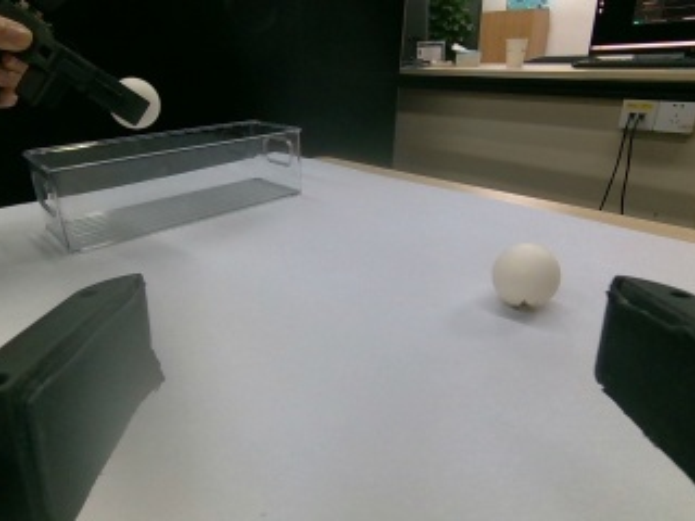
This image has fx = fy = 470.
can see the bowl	0
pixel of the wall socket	(663,113)
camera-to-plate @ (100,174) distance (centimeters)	plate not visible
